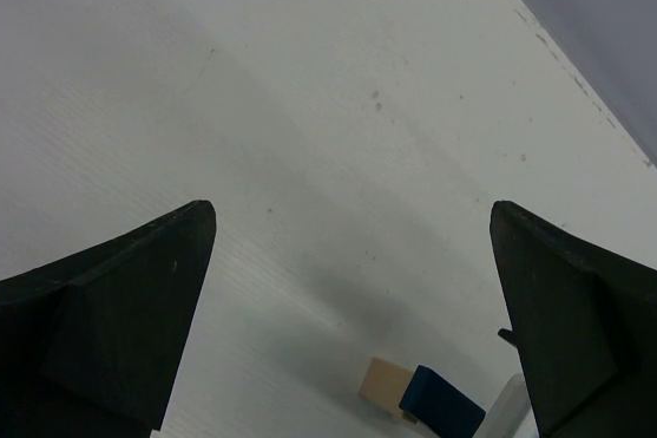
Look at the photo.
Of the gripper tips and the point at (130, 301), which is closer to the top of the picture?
The gripper tips.
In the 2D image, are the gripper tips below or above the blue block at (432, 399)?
Above.
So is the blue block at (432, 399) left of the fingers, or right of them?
Right.
